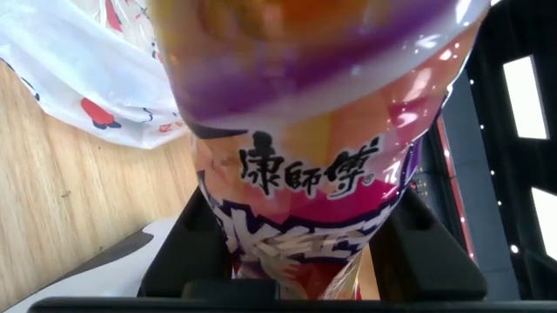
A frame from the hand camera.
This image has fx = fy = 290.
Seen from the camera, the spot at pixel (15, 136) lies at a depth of 14 cm.
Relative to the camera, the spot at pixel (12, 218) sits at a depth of 13 cm.
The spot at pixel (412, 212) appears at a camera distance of 9 cm.
